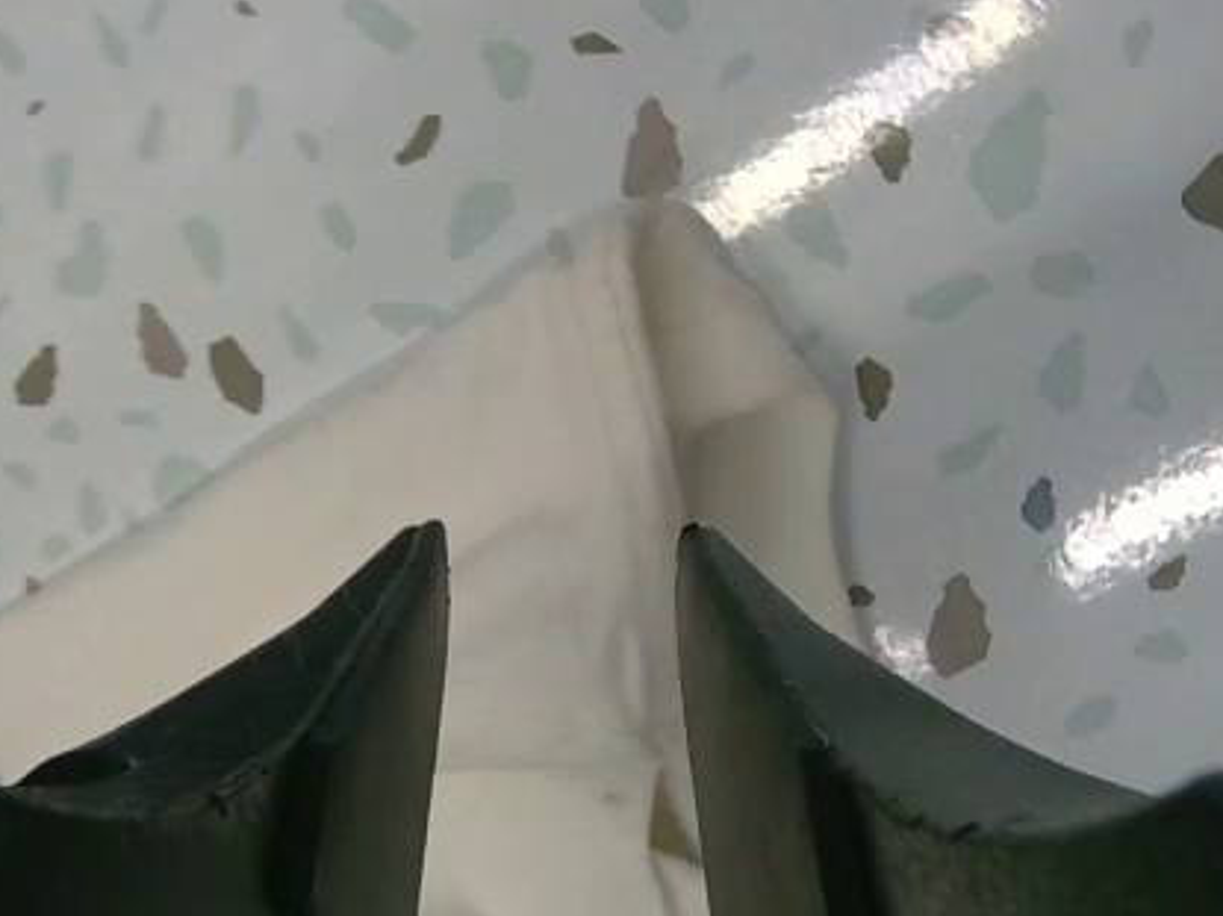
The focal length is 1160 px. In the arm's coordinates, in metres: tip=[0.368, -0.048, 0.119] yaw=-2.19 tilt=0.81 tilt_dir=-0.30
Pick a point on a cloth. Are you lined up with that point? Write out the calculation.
Cloth: pixel (626, 381)
Spot straight below the gripper: (718, 442)
Error right in the image ≈ -0.021 m
Error up in the image ≈ 0.014 m
Image right, in the arm's axes = (cos(yaw), sin(yaw)) = (cos(-2.19), sin(-2.19)) = (-0.580, -0.814)
Image up, in the arm's axes = (-sin(yaw), cos(yaw)) = (0.814, -0.580)
Move = error right × image right + error up × image up = -0.021 × (-0.580, -0.814) + 0.014 × (0.814, -0.580) = (0.024, 0.009) m
Target = tip + move = (0.368, -0.048) + (0.024, 0.009) = (0.392, -0.039) m
Length of the move = √(0.024² + 0.009²) = 0.026 m
Lined up (within 0.02 m)? 0.026 ≥ 0.02, so no
